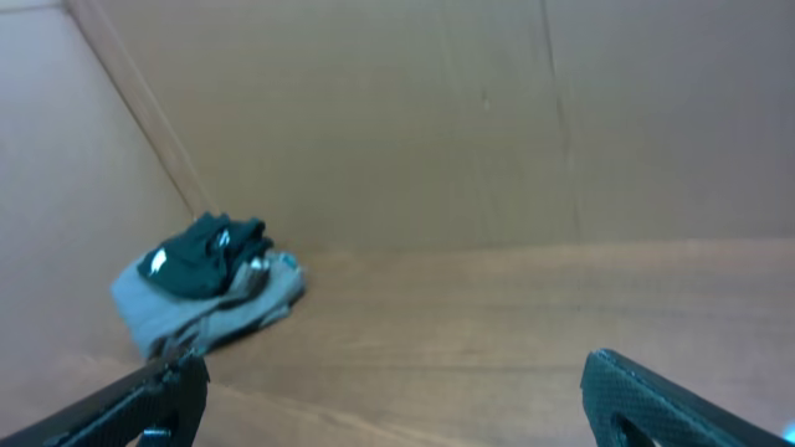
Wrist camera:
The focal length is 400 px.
From the image, the width of the dark garment near [191, 266] is estimated at nineteen centimetres.
In the real scene, the grey garment near [172, 322] and the dark garment near [191, 266] are separated by nine centimetres, point to point.
The dark garment near [191, 266] appears at a camera distance of sixty-seven centimetres.
